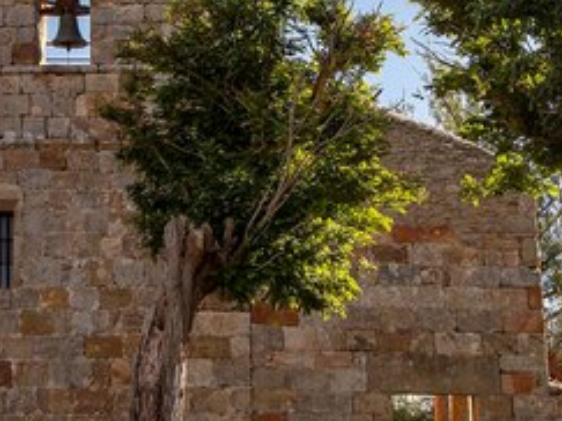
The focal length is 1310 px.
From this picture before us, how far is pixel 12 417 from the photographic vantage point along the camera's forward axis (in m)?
14.6

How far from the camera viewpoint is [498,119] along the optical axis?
1380 centimetres

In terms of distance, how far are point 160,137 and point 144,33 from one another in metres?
1.19

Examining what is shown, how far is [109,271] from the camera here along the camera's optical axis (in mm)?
14915

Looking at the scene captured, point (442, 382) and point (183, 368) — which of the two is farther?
point (442, 382)

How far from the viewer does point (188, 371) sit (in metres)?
15.1

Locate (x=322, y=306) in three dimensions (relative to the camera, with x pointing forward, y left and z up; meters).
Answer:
(13.25, -0.41, -0.95)

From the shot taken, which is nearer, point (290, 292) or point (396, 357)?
point (290, 292)

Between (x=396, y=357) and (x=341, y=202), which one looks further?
(x=396, y=357)

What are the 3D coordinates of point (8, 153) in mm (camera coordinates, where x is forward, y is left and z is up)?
(15100, 3165, 654)

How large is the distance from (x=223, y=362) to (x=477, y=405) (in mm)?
3208

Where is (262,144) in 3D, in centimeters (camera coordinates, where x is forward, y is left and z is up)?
(1303, 19, 66)

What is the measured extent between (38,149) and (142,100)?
6.51ft

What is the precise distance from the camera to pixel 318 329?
15.9 metres

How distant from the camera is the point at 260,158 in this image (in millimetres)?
13081

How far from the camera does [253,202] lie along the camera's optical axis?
41.9 ft

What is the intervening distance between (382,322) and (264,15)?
4687 mm

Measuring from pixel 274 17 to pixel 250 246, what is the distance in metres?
2.29

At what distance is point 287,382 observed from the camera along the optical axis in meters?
15.7

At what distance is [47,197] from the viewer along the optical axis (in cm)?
1503

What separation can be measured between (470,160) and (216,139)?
4.35m
